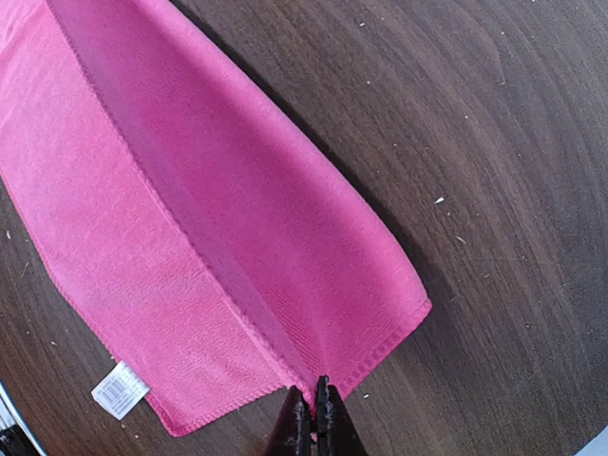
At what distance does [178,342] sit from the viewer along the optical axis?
0.535ft

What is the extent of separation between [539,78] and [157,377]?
299 mm

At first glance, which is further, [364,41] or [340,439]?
[364,41]

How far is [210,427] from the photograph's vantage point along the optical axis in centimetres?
16.5

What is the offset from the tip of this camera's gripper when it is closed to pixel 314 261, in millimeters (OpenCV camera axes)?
(1, -38, 58)

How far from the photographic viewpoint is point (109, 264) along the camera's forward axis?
16.4 cm

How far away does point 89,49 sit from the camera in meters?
0.149

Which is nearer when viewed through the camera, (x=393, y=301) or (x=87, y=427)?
(x=393, y=301)

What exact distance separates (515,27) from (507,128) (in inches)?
3.01

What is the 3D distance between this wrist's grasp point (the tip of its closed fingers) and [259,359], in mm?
76

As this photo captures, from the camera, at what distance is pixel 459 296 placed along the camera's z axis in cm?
15.6

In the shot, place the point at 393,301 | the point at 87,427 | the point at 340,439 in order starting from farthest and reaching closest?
the point at 87,427 → the point at 393,301 → the point at 340,439

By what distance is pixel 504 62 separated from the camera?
5.98 inches

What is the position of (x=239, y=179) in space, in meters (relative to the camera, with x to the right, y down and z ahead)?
(-0.033, -0.023, 0.152)

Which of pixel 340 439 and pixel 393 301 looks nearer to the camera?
pixel 340 439

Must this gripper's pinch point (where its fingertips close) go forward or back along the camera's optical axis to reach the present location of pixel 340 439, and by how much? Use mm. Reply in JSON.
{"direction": "back", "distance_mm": 30}

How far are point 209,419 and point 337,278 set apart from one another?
118 mm

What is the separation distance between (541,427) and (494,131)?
0.203 meters

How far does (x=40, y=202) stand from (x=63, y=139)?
0.046 m

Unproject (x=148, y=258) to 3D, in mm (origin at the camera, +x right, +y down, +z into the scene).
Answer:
(-88, 18, 162)

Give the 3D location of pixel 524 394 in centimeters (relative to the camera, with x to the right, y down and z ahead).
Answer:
(13.9, 10.8, 15.5)

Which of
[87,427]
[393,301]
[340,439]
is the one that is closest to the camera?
[340,439]

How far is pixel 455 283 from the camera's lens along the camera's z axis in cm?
15.6

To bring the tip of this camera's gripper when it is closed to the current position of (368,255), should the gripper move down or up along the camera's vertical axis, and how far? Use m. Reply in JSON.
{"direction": "up", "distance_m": 0.041}

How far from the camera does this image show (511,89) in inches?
5.99

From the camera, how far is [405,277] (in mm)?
150

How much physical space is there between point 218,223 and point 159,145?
50 mm
